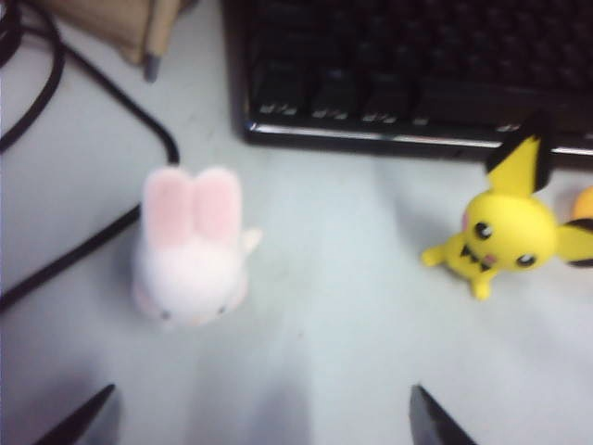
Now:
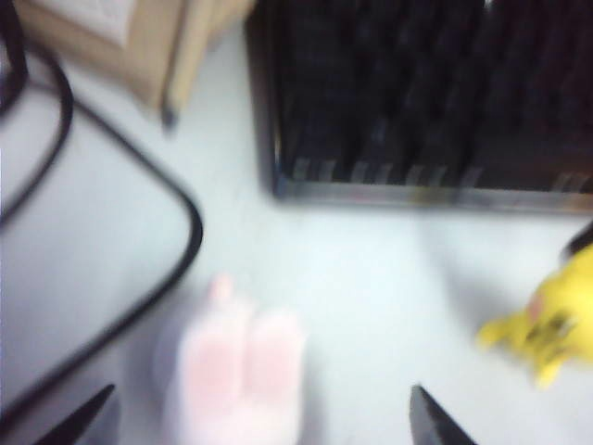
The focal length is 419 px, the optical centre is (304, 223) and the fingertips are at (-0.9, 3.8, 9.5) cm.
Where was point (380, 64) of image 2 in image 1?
[340, 12]
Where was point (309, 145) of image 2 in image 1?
[272, 83]
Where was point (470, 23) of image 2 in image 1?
out of view
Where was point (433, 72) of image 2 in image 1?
[387, 25]
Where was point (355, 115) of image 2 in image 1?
[315, 59]
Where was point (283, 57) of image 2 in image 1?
[252, 10]
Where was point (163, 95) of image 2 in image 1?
[143, 49]
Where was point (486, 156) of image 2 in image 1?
[432, 96]
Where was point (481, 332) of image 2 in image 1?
[425, 254]
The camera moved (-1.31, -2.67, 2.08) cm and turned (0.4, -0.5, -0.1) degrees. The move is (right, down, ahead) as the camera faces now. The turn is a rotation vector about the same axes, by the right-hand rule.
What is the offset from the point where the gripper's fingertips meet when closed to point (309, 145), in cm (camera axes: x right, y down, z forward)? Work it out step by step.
Match in image 1: (272, 83)
Lens distortion: small
Without the rotation = (272, 83) rotated by (-0.4, 0.5, 0.1) degrees = (276, 86)
Shift in y = 86 − 145 = -59 px
Pixels from centre = 86 − 223 = -137 px
Depth = (focal length × move down − pixels from centre × move ahead) ÷ shift = (419 × (-2.67) − (-137) × 2.08) ÷ (-59) = (-1118.73 − (-284.96)) ÷ (-59) = -833.77 ÷ (-59) = 14.1 cm
Right of the camera = (x − centre x) × depth ÷ focal length = (309 − 304) × 14.1 ÷ 419 = 0.2 cm
Down from the camera = (y − centre y) × depth ÷ focal length = (145 − 223) × 14.1 ÷ 419 = -2.6 cm
Offset = (right, down, depth) − fingertips = (0.2, -2.6, 14.1) − (-0.9, 3.8, 9.5) = (1.1, -6.4, 4.6) cm
Would closing now pinch that exact spot? no
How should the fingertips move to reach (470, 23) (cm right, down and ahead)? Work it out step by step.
Match in image 1: out of view, so can't triangulate
Depth ≈ 19.4 cm
Right of the camera = (x − centre x) × depth ÷ focal length = (470 − 304) × 19.4 ÷ 419 = 7.7 cm
Down from the camera = (y − centre y) × depth ÷ focal length = (23 − 223) × 19.4 ÷ 419 = -9.3 cm
Offset = (right, down, depth) − fingertips = (7.7, -9.3, 19.4) − (-0.9, 3.8, 9.5) = (8.6, -13.1, 9.9) cm
Would closing now pinch that exact spot? no
